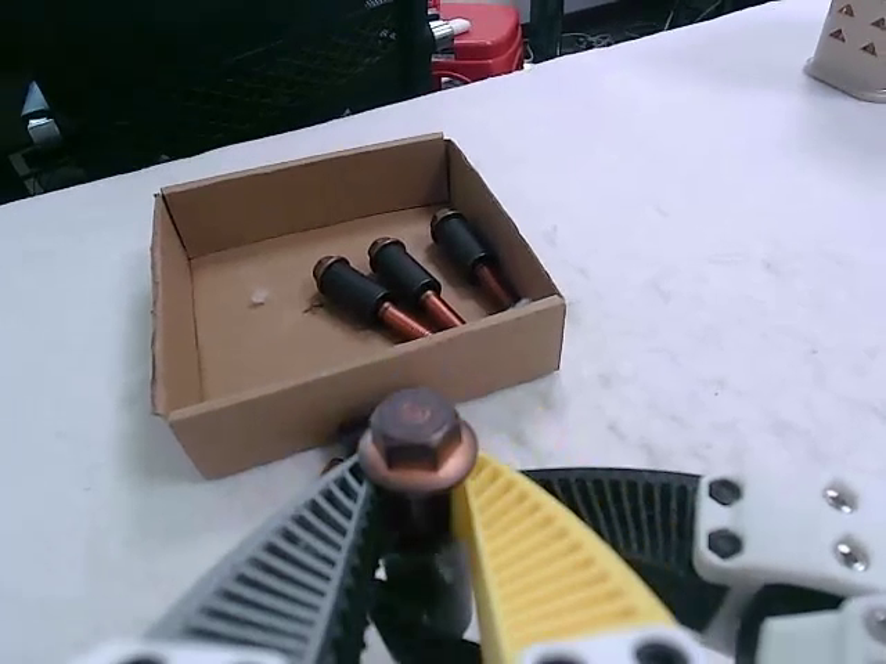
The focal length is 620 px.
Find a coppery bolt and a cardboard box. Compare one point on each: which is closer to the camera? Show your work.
Coppery bolt: pixel (413, 425), depth ≈ 11.2 cm
Cardboard box: pixel (226, 407), depth ≈ 23.1 cm
Depths: 11.2 < 23.1
Closer to the camera: coppery bolt
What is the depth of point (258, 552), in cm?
9.4
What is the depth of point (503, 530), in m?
0.099
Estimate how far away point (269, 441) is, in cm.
25.1
